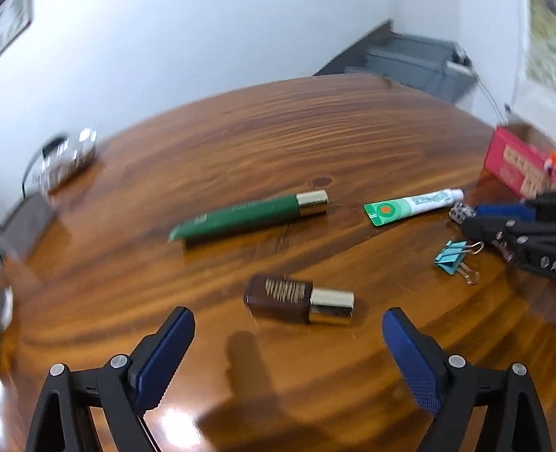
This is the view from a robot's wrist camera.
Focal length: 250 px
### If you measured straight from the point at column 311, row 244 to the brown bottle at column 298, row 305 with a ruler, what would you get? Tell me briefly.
Estimated: 62 mm.

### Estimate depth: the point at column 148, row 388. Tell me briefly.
Around 62 mm.

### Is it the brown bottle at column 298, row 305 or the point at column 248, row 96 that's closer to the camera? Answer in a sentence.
That would be the brown bottle at column 298, row 305.

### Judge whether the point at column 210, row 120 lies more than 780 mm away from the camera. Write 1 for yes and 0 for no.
0

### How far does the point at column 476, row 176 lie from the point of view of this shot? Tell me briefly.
Depth: 219 mm.

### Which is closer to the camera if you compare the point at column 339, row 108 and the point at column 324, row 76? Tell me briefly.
The point at column 339, row 108, it seems.

